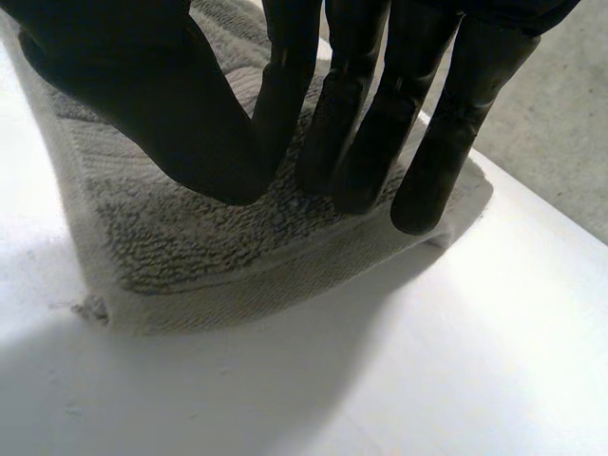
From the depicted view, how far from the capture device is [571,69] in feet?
1.578

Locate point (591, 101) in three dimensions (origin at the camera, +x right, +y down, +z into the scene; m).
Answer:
(0.375, -0.160, 0.478)

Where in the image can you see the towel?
(191, 257)

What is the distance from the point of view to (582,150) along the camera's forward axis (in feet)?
1.624

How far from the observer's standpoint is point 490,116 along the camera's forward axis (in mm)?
545

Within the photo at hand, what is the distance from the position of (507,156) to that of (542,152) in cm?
4.4

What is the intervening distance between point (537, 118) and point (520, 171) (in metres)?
0.075

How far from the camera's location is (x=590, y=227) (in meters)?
0.509

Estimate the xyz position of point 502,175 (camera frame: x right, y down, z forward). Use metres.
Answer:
(0.286, -0.071, 0.529)

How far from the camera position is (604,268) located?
16.83 inches

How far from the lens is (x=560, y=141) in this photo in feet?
1.658

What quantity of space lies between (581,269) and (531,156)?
0.194 meters

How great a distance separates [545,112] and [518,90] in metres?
0.047

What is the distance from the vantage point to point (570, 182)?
0.510m

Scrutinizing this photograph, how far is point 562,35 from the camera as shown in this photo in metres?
0.478
